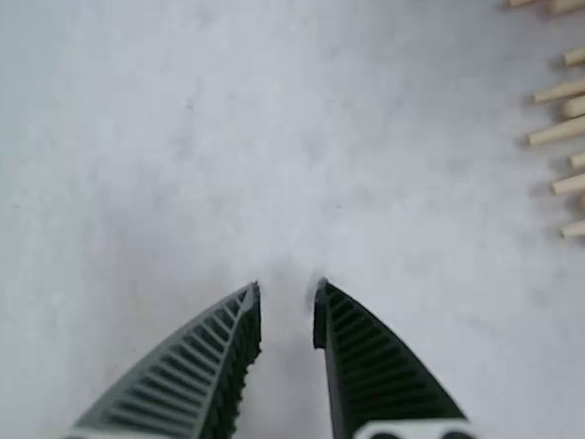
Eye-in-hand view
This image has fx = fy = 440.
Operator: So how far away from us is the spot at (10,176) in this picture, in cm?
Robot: 20.6cm.
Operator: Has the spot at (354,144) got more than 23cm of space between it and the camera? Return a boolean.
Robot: False
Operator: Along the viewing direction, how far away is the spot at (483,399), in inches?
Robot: It's roughly 4.9in from the lens.
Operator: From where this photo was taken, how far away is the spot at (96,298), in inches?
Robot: Approximately 7.0in.
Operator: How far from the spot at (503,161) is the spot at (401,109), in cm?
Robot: approx 3.6cm
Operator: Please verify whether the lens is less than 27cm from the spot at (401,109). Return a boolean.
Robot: True
